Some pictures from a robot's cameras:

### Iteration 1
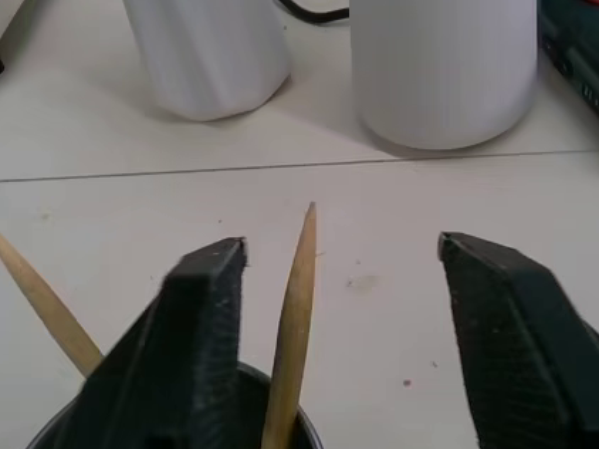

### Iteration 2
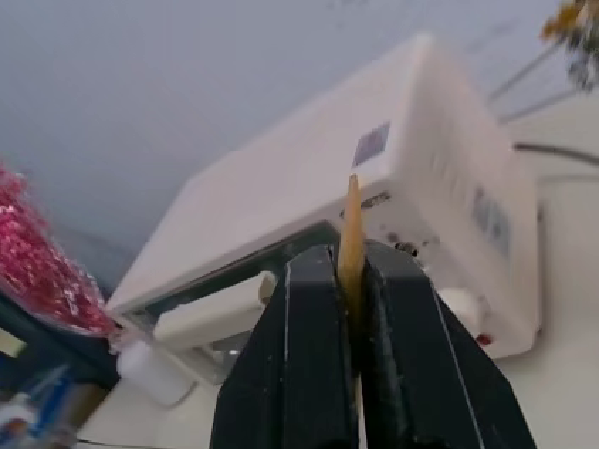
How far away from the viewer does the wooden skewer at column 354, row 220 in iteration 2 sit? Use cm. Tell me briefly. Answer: The camera is 9.1 cm from the wooden skewer at column 354, row 220 in iteration 2.
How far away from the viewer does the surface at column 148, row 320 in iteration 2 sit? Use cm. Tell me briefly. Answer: Estimated at 51.9 cm.
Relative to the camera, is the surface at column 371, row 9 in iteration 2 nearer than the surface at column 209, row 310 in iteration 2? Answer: no
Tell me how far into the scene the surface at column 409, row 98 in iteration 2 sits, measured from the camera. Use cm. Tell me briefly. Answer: Depth: 36.5 cm.
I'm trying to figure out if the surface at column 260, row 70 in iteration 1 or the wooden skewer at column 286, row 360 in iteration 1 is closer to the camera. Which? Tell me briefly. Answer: The wooden skewer at column 286, row 360 in iteration 1 is nearer the lens.
